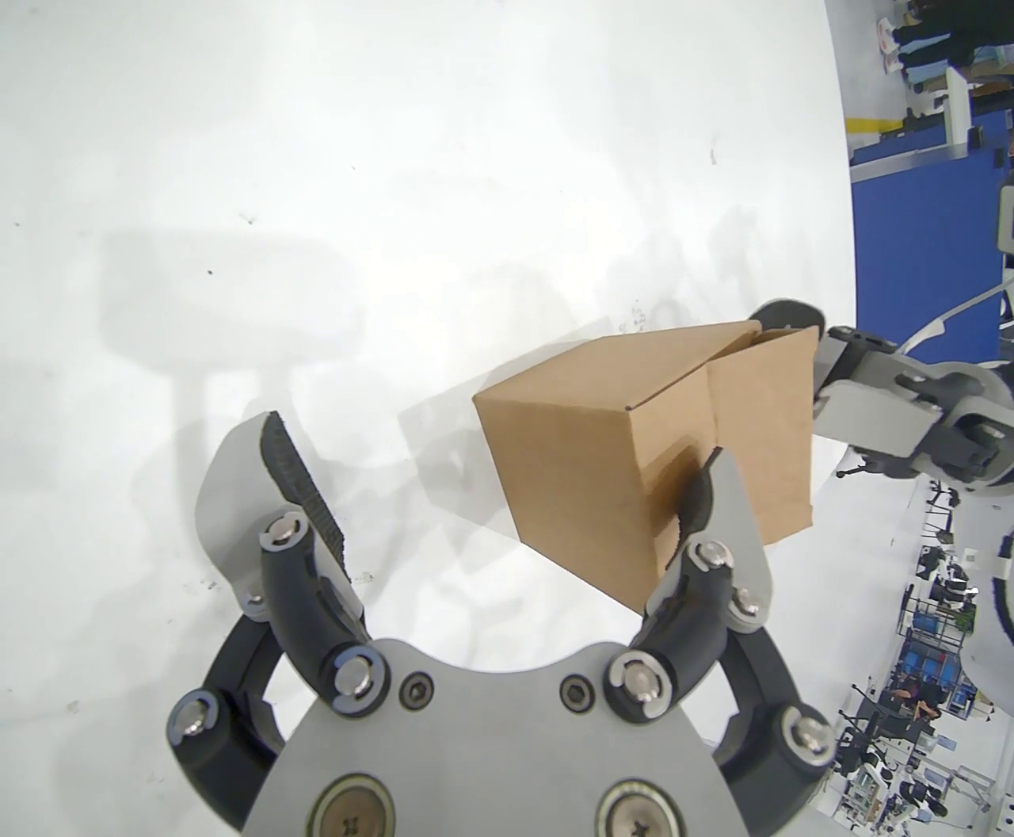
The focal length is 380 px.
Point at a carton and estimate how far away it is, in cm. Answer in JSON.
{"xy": [602, 476], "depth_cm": 11.6}
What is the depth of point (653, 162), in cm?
20.6
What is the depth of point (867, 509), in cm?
312.3
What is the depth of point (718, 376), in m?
0.114
